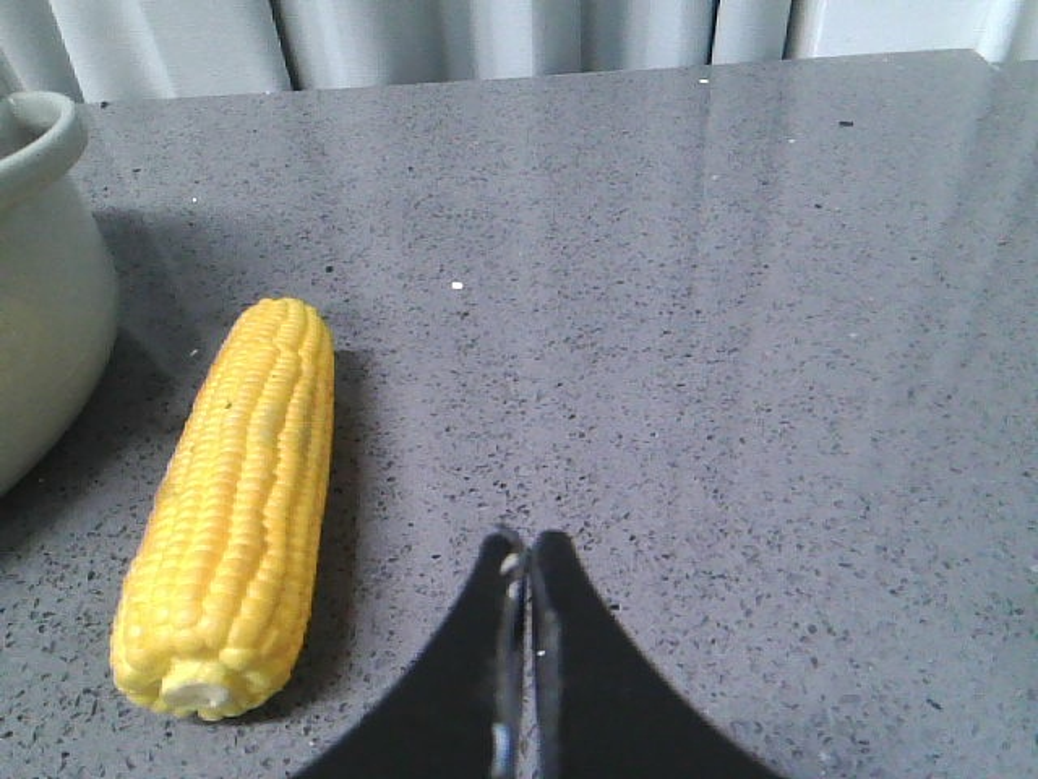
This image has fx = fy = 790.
I'm curious how wide the yellow corn cob at (x=214, y=607) is. Give it in inches.
around 1.9 inches
